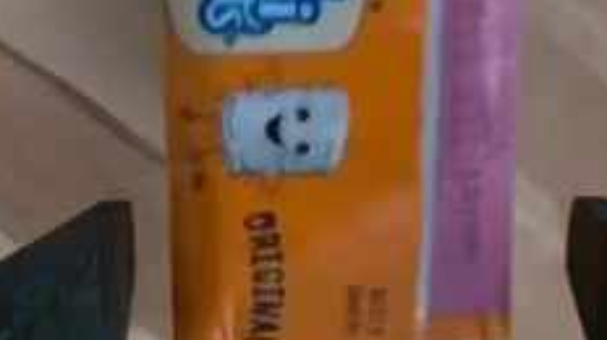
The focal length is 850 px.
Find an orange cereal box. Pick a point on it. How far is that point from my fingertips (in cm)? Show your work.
Where the fingertips would meet: at (364, 231), depth ≈ 10.9 cm
Orange cereal box: at (338, 64), depth ≈ 9.3 cm
Forward = object depth - fingertip depth = 9.3 - 10.9 = -1.6 cm
Right of the fingertips ≈ -0.4 cm
Down from the fingertips ≈ -2.1 cm
Total distance = √(forward² + right² + down²) = √((-1.6)² + (-0.4)² + (-2.1)²) = 2.7 cm
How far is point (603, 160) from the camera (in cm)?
23.2
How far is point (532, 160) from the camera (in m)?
0.231
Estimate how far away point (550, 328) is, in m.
0.243
